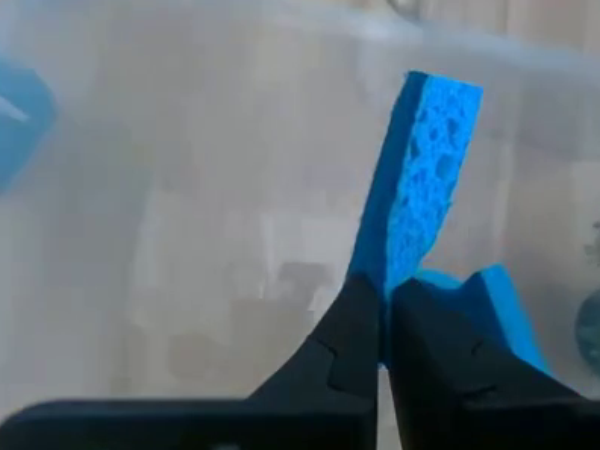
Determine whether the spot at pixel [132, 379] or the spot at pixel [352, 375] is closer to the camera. The spot at pixel [352, 375]
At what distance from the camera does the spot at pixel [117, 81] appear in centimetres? 31.0cm
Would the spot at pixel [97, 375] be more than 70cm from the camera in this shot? No
